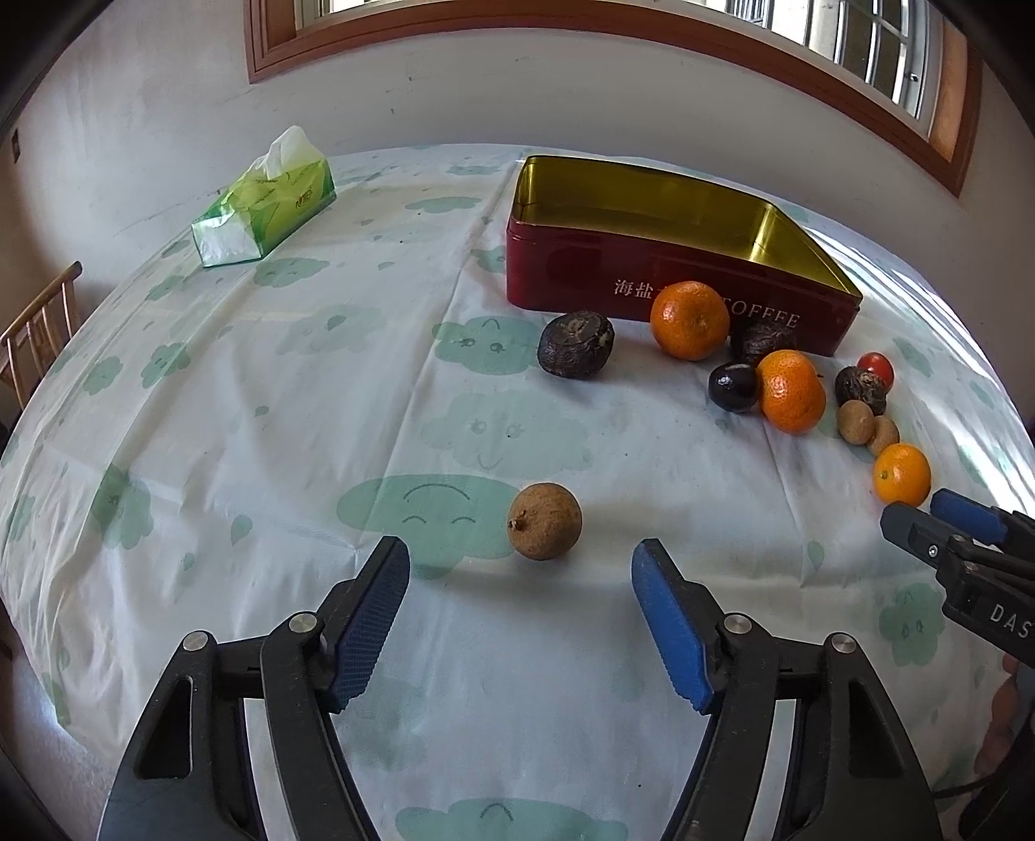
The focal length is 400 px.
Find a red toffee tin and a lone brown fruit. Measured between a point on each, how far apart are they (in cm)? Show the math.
Red toffee tin: at (569, 277), depth ≈ 19.5 cm
Lone brown fruit: at (543, 520), depth ≈ 11.8 cm
Difference across the image ≈ 11.0 cm
Depth difference = 19.5 − 11.8 = 7.7 cm
Distance = √(difference across the image² + depth difference²) = √(11.0² + 7.7²) = 13.4 cm
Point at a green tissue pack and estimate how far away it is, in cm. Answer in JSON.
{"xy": [265, 197], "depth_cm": 24.8}
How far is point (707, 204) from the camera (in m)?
0.292
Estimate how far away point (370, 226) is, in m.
0.291
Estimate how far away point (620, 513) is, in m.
0.142
